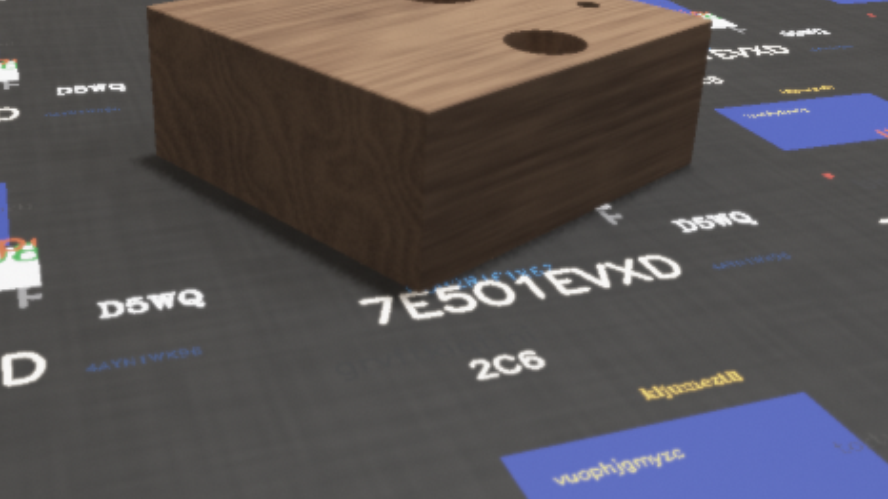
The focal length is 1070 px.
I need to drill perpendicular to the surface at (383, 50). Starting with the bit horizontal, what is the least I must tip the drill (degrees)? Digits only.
90
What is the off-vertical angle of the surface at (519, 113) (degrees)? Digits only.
0
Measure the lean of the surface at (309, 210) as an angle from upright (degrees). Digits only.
0
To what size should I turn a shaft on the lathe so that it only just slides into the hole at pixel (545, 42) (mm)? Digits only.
27
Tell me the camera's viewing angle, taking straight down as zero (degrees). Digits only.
62
